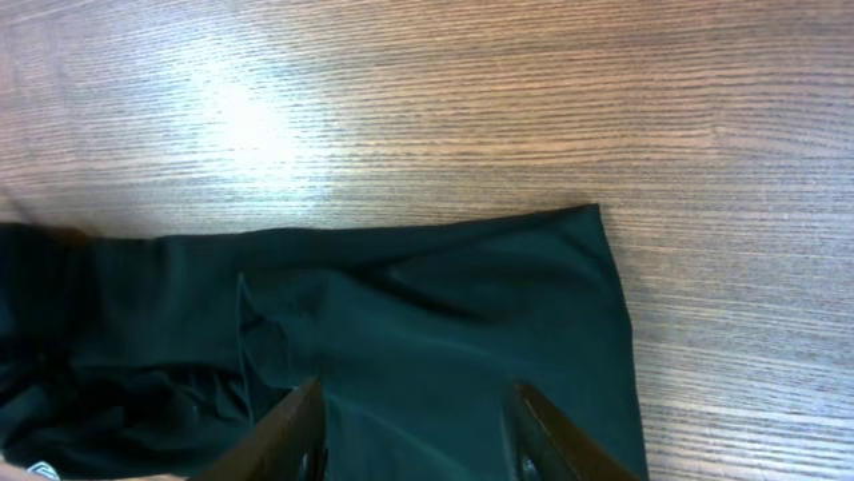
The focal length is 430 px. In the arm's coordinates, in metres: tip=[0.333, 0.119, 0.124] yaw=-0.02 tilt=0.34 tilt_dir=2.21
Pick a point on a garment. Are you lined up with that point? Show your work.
Garment: pixel (534, 301)
Going straight down, the gripper lands at: (479, 268)
Offset right in the image ≈ 0.027 m
Offset up in the image ≈ -0.015 m
Image right, in the arm's axes = (cos(yaw), sin(yaw)) = (cos(-0.02), sin(-0.02)) = (1.000, -0.020)
Image up, in the arm's axes = (-sin(yaw), cos(yaw)) = (0.020, 1.000)
Move = offset right × image right + offset up × image up = 0.027 × (1.000, -0.020) + (-0.015) × (0.020, 1.000) = (0.027, -0.016) m
Target = tip + move = (0.333, 0.119) + (0.027, -0.016) = (0.360, 0.103) m
Distance to move = √(0.027² + (-0.016)²) = 0.031 m
Lined up (within 0.02 m)? 0.031 ≥ 0.02, so no
